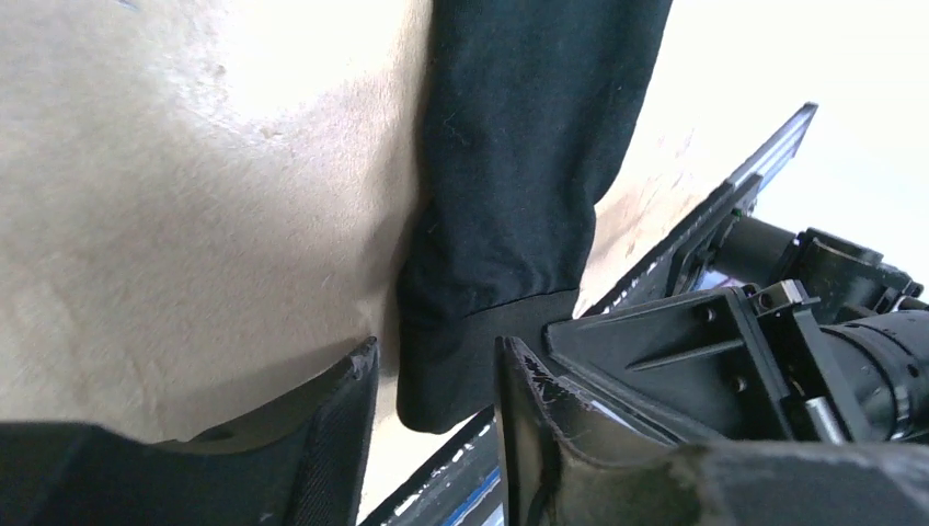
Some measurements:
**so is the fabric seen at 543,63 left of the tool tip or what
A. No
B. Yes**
A. No

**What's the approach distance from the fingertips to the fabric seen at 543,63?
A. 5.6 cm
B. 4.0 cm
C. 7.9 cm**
A. 5.6 cm

